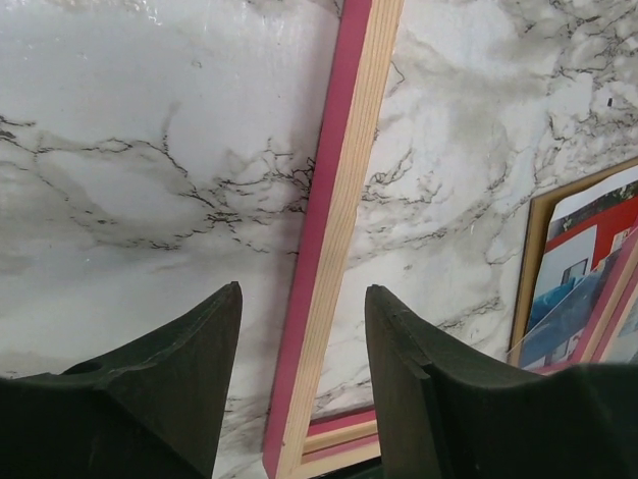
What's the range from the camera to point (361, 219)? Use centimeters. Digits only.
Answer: 20.6
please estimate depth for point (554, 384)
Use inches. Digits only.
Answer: 1.5
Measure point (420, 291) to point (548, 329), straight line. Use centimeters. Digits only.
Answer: 16.7
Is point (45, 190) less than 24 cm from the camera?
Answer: Yes
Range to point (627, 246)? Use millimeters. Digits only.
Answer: 344
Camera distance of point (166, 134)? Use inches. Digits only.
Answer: 5.8
